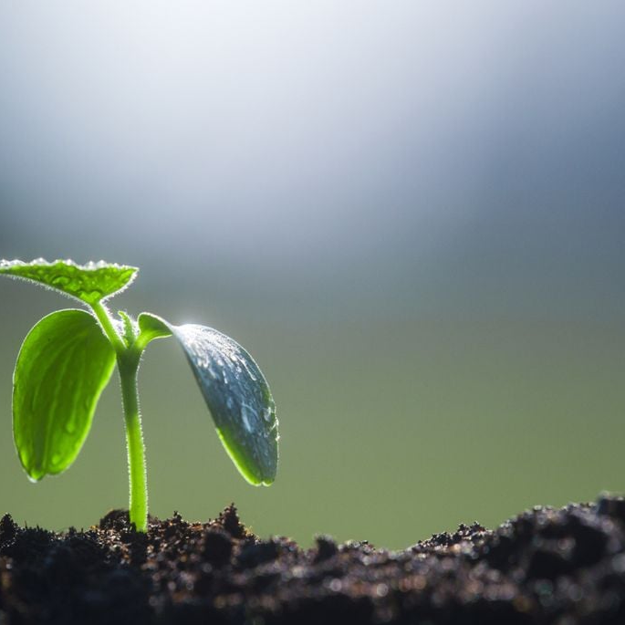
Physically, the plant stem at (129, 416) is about 53 mm in length.
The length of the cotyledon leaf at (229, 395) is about 44 mm.
